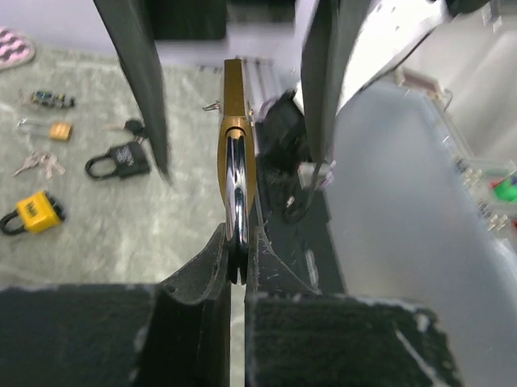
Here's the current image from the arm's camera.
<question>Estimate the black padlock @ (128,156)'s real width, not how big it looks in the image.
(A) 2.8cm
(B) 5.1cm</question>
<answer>B</answer>
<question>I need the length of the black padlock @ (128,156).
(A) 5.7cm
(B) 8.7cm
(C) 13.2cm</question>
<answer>B</answer>
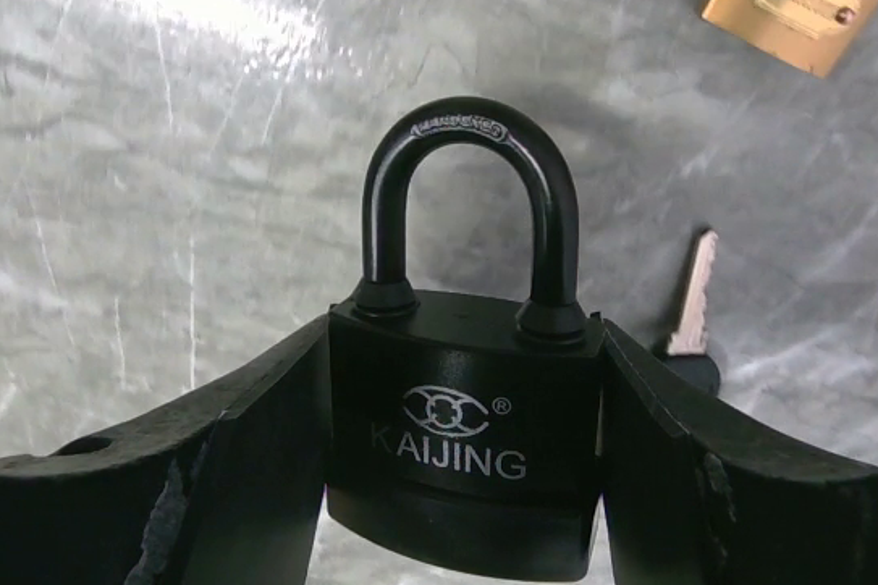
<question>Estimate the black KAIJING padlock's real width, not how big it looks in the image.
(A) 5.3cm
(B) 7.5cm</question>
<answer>A</answer>
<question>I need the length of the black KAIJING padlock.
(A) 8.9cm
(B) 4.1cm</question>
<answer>A</answer>
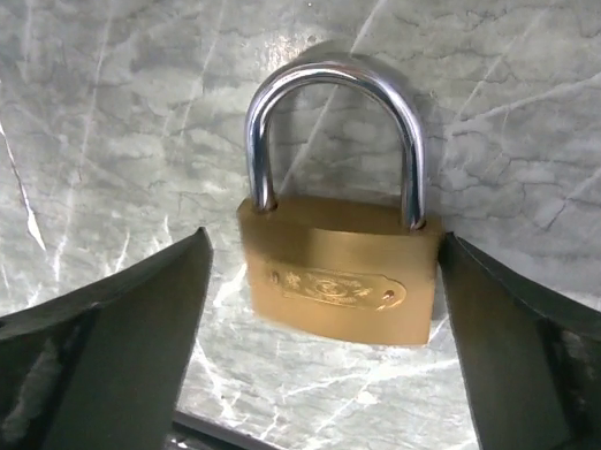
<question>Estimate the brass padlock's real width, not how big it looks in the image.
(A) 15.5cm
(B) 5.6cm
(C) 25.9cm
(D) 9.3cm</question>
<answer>B</answer>
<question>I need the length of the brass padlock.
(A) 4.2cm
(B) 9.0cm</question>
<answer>B</answer>
